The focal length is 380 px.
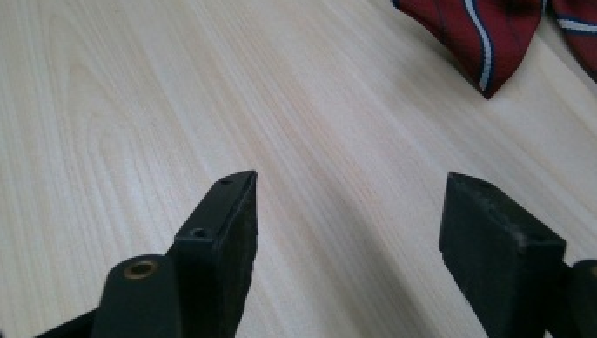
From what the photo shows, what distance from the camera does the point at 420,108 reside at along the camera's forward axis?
0.538 feet

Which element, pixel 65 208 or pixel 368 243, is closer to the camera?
pixel 368 243

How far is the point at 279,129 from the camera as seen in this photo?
171mm

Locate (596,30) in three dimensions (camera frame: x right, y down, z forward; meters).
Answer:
(0.126, -0.058, 0.154)

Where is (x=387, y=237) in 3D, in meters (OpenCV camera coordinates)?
(0.035, 0.027, 0.146)

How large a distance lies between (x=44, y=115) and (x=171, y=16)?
0.082 m

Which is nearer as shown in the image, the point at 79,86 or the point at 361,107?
the point at 361,107

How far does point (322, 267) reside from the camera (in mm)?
146

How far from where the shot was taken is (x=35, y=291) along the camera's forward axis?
0.526 ft

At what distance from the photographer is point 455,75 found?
167 mm

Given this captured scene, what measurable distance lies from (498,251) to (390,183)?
82 mm

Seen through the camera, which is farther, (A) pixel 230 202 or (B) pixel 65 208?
(B) pixel 65 208

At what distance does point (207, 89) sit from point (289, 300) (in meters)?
0.105

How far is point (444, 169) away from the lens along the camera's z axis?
15.2cm

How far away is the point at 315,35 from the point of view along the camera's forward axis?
7.34 inches

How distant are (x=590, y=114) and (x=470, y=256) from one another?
0.114 m

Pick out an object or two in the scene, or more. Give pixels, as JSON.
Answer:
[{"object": "striped red tie", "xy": [512, 18]}]

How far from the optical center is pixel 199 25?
0.656 ft
